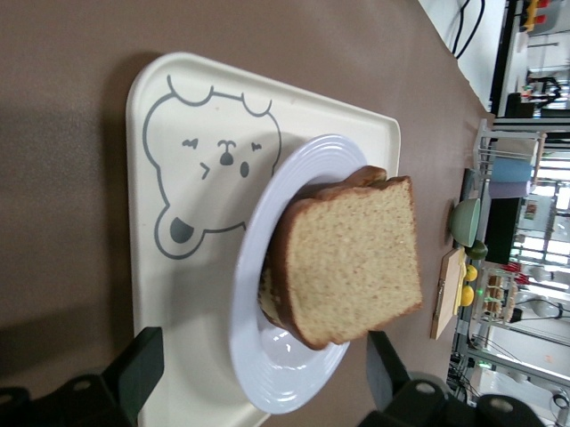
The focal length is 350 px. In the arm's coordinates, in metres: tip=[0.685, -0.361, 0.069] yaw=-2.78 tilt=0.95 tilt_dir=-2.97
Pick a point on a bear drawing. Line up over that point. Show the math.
Bear drawing: pixel (209, 181)
Spot straight below the gripper: (173, 307)
Error right in the image ~ 0.034 m
Error up in the image ~ 0.070 m
Image right, in the arm's axes = (cos(yaw), sin(yaw)) = (cos(-2.78), sin(-2.78)) = (-0.935, -0.354)
Image up, in the arm's axes = (-sin(yaw), cos(yaw)) = (0.354, -0.935)
Move = error right * image right + error up * image up = 0.034 * (-0.935, -0.354) + 0.070 * (0.354, -0.935) = (-0.007, -0.077) m
Target = tip + move = (0.685, -0.361) + (-0.007, -0.077) = (0.678, -0.438) m
Length of the move = sqrt((-0.007)**2 + (-0.077)**2) = 0.077 m
Lined up before moving (within 0.02 m)? 0.077 >= 0.02, so no
